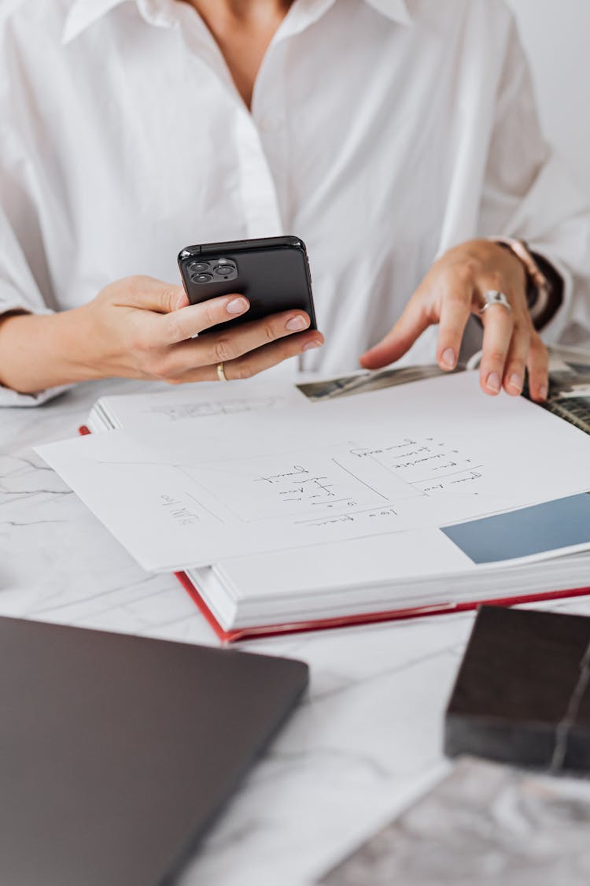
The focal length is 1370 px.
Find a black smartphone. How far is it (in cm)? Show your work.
Location: (250, 276)
Opposite edges: (179, 268), (311, 281)
Span in the image = √((311 − 179)² + (281 − 268)²) = 133 px
Physical span ≈ 7.2 cm
Depth = focal length × physical span / span in the image = 1370 × 7.2 / 133 = 74.2 cm
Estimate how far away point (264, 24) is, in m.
1.056
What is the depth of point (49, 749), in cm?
55.3
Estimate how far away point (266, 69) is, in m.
1.019
